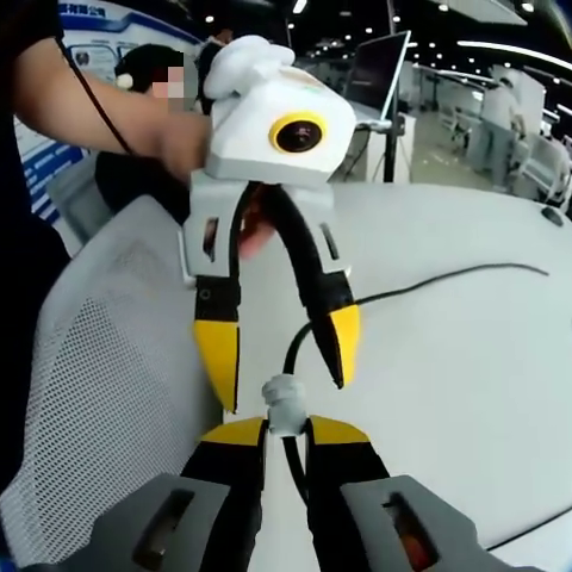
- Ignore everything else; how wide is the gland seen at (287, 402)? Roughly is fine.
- Just about 2cm.
